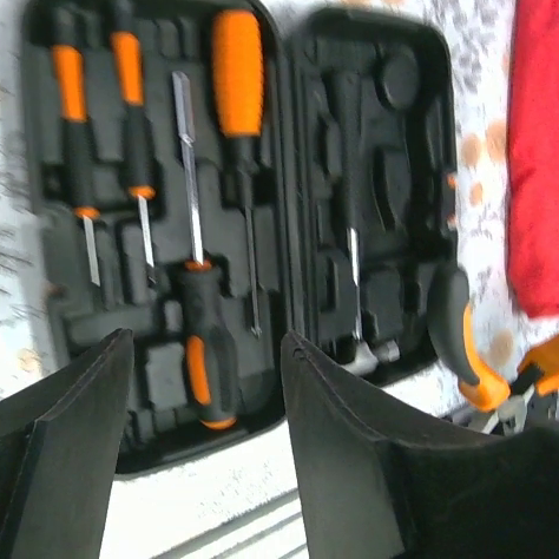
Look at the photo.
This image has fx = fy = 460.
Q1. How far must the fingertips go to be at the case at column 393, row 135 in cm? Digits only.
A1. 26.0

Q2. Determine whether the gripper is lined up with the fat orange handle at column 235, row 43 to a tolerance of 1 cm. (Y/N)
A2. N

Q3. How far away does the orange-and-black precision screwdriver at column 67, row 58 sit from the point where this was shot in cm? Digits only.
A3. 21.0

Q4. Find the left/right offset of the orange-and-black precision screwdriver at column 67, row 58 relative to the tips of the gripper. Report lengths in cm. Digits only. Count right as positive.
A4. -6.4

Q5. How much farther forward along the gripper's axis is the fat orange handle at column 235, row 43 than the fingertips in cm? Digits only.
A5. 17.2

